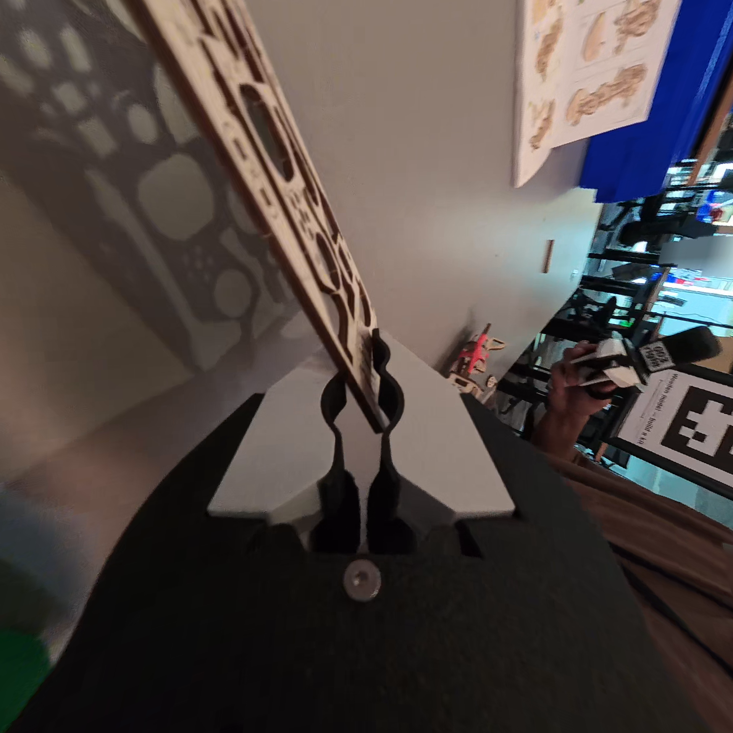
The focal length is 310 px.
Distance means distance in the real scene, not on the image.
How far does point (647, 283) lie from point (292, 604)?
4023mm

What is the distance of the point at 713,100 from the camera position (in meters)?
1.12

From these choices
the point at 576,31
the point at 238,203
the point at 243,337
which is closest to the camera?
the point at 238,203

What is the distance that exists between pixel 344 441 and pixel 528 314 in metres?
0.41

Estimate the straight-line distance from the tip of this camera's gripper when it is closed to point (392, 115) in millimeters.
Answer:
133

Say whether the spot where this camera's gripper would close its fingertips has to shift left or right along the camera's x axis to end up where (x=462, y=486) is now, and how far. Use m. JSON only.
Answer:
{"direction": "right", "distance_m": 0.021}

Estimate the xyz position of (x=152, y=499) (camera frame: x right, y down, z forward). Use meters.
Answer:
(-0.046, 0.028, 0.066)

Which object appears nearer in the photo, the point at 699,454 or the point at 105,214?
the point at 105,214

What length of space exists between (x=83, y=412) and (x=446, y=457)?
0.447 ft

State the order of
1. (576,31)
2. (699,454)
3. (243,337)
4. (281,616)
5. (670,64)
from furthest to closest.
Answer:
(699,454) → (670,64) → (576,31) → (243,337) → (281,616)

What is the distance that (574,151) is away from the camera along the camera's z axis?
0.41 metres

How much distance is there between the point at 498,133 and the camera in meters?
0.27

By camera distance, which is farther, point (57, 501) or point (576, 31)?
point (576, 31)

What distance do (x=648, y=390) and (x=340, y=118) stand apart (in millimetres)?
866

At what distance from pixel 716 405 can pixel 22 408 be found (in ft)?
3.26

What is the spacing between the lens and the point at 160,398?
5.43 inches

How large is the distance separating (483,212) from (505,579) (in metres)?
0.31

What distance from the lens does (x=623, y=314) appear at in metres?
3.42

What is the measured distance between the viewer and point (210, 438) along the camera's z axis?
8.1cm

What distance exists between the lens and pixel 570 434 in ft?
1.88

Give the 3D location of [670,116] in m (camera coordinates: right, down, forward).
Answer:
(0.366, -0.301, 0.370)

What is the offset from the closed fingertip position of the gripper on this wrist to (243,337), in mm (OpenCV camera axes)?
(-63, 0, 4)

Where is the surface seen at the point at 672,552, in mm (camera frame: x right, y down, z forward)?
(406, 247, 408)

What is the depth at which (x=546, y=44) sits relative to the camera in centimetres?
25.7

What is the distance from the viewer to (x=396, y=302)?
9.46 inches

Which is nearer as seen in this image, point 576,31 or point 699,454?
point 576,31

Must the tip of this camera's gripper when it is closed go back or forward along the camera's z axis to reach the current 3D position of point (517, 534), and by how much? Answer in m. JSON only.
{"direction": "back", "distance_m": 0.093}
